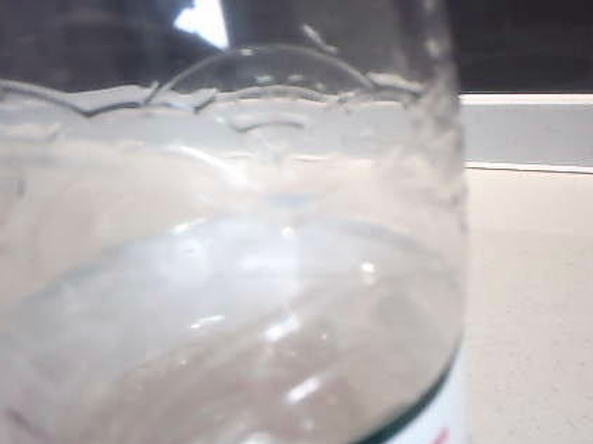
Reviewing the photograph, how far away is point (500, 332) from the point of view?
0.304 meters

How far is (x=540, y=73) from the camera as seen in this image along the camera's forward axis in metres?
0.497

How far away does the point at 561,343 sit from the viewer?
0.290 metres

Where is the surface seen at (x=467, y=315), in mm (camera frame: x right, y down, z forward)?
(87, 47, 321)

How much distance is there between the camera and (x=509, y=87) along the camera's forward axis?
1.678 ft

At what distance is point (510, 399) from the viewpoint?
257 millimetres

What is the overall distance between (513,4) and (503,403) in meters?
0.340

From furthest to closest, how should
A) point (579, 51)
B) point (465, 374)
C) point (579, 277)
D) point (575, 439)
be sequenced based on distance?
point (579, 51), point (579, 277), point (465, 374), point (575, 439)

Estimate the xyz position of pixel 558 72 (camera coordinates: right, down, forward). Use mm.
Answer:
(199, -114, 491)

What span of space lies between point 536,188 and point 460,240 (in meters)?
0.110

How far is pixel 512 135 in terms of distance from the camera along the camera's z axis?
505 millimetres

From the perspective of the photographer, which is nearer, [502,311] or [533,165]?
[502,311]

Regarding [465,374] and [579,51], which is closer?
[465,374]

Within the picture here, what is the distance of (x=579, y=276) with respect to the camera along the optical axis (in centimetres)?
34.6

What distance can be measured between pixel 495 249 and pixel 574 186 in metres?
0.127

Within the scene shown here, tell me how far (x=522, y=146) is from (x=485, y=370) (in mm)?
276

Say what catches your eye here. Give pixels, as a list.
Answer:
- bottle (184,287)

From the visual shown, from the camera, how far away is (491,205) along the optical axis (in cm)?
45.4
